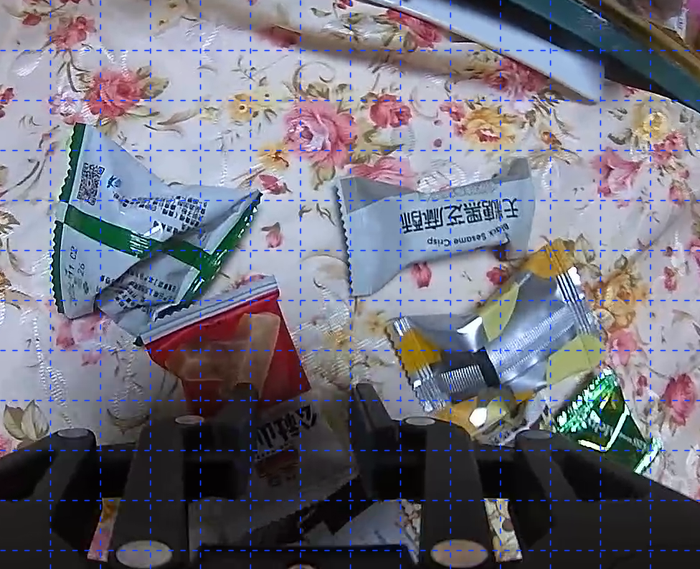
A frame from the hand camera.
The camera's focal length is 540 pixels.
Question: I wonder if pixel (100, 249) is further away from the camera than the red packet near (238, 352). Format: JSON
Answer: {"answer": false}

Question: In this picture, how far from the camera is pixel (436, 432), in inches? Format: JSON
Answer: {"answer_in": 3.9}

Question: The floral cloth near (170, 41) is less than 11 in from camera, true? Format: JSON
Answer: {"answer": true}

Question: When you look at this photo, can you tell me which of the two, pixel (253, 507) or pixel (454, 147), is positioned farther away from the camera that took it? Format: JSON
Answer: {"answer": "pixel (454, 147)"}

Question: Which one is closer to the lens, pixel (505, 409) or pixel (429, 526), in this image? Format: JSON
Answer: {"answer": "pixel (429, 526)"}

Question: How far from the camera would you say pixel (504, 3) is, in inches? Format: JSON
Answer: {"answer_in": 8.0}

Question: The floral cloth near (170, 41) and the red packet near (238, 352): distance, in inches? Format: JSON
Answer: {"answer_in": 4.8}

